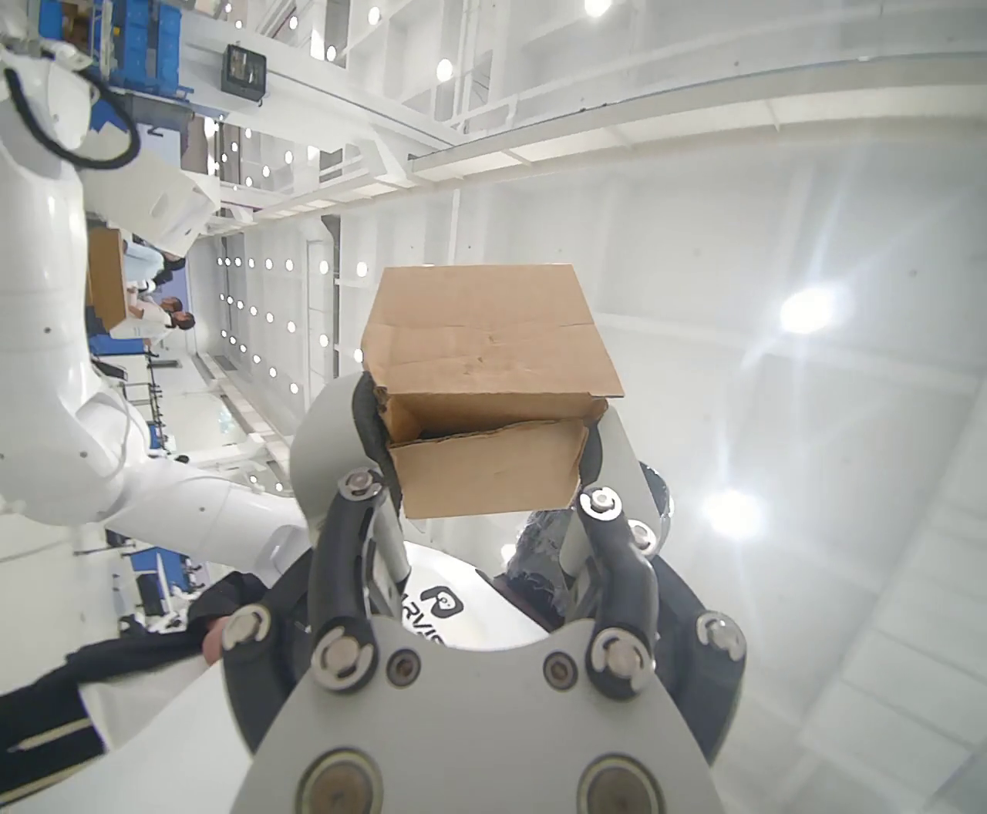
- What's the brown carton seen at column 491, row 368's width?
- 7.2 cm.
